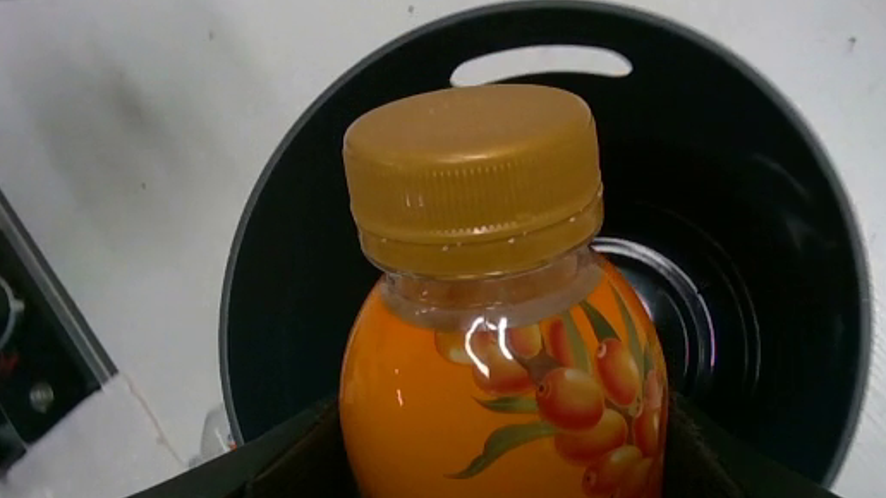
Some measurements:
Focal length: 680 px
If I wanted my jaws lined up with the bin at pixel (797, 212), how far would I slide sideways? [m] Taken left-right from the claw, the bin at pixel (797, 212) is located 0.09 meters right.
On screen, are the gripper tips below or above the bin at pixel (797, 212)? The gripper tips appear below the bin at pixel (797, 212) in the picture.
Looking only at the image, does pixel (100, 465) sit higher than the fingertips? No.
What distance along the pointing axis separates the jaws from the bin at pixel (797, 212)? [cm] The along-axis distance from the fingertips to the bin at pixel (797, 212) works out to 8 centimeters.
